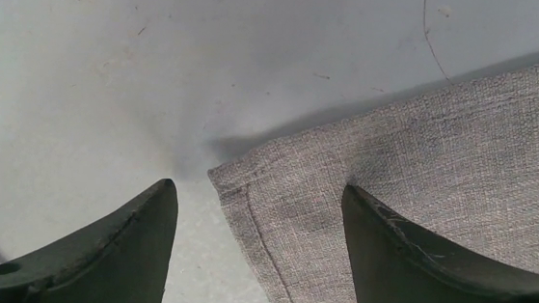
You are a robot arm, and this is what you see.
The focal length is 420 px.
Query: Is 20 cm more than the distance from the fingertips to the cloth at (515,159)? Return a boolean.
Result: True
